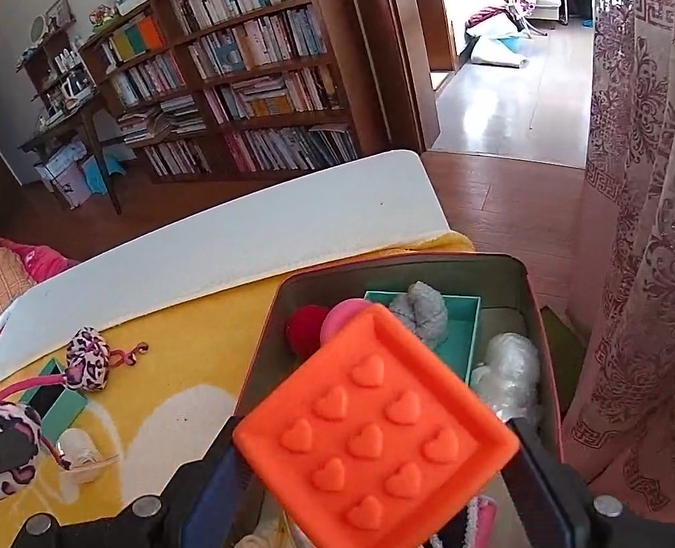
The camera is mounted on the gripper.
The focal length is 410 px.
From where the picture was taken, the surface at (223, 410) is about one foot away.
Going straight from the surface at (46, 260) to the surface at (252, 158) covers four feet.
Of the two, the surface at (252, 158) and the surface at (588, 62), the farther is the surface at (588, 62).
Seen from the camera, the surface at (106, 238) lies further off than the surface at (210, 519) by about seven feet.
